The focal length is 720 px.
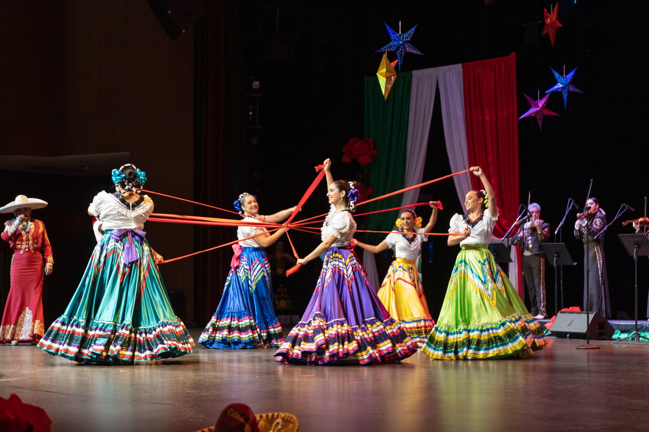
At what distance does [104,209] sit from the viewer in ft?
18.7

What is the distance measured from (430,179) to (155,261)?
581cm

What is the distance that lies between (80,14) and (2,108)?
6.05 ft

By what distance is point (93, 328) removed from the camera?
5504mm

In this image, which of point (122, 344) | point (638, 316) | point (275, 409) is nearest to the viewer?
point (275, 409)

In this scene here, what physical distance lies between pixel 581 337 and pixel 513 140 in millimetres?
2974

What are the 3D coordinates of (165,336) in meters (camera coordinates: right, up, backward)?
(-1.23, -0.94, -5.57)

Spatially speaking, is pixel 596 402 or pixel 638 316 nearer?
pixel 596 402

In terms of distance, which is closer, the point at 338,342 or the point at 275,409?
the point at 275,409

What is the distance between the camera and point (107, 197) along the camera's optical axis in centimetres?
571

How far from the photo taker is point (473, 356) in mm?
5863

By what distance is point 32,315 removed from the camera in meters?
7.95

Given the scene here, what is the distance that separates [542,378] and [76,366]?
3.49 m

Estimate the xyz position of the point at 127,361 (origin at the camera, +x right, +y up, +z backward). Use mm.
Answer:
(-1524, -1128, -5562)

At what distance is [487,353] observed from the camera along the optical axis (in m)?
5.86

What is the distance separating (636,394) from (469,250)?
7.26ft

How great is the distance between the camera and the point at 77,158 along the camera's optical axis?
10.3 m

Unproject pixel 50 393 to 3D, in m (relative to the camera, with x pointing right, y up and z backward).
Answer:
(-1.61, -1.04, -4.23)

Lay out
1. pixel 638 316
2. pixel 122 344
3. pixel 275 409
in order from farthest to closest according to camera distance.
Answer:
pixel 638 316 → pixel 122 344 → pixel 275 409

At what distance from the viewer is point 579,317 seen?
818cm

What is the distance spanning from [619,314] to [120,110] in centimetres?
746

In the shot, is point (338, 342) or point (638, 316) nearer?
point (338, 342)

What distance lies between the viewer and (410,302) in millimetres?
7473
